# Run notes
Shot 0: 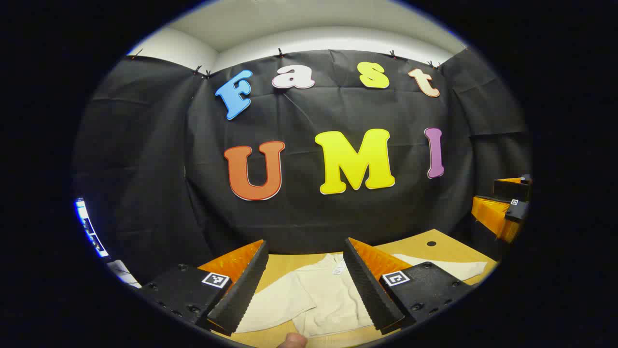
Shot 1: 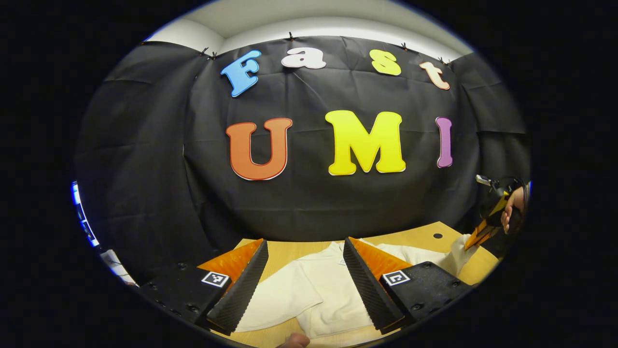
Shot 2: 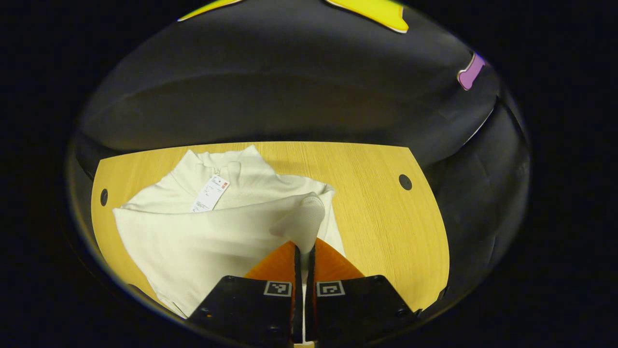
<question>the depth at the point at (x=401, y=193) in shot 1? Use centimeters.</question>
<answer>62.0 centimeters</answer>
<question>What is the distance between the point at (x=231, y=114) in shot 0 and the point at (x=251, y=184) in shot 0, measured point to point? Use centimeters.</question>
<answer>45.7 centimeters</answer>
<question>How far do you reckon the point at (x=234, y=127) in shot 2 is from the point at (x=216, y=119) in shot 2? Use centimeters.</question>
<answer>4.9 centimeters</answer>
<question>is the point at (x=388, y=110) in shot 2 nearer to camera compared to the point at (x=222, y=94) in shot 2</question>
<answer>no</answer>
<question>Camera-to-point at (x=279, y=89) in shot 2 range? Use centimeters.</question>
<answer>25.0 centimeters</answer>
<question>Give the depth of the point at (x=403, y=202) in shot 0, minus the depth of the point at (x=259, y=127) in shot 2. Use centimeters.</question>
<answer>32.7 centimeters</answer>
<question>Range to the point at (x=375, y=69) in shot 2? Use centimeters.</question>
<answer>23.0 centimeters</answer>
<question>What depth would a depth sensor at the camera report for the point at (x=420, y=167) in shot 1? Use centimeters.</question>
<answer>59.3 centimeters</answer>
